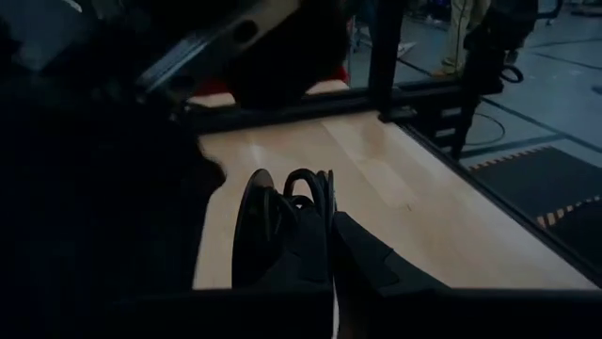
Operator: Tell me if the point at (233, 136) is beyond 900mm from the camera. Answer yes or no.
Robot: no
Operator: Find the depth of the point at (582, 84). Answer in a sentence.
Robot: It's roughly 2899mm from the lens.
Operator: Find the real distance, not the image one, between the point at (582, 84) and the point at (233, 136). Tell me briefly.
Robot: roughly 3772mm
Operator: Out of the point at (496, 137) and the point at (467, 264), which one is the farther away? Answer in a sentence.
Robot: The farther one is the point at (496, 137).
